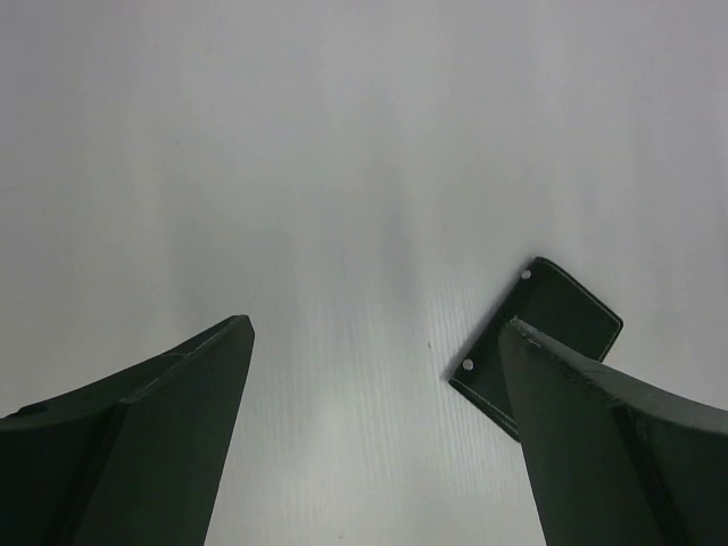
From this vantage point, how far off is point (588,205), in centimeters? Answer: Roughly 31.8 cm
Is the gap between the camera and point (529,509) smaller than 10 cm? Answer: No
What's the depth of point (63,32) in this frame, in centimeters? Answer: Roughly 26.2 cm
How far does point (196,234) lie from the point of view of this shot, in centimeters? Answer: Roughly 26.9 cm
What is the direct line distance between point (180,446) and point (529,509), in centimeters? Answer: Roughly 27.7 cm
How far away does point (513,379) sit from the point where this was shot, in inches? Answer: Roughly 5.3 in
